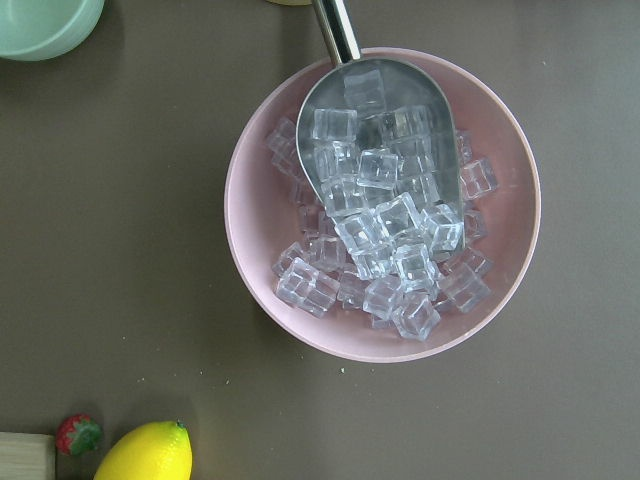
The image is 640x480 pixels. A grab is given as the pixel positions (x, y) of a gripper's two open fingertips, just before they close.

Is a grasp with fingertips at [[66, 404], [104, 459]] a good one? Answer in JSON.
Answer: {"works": true}

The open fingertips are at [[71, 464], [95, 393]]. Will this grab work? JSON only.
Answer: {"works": true}

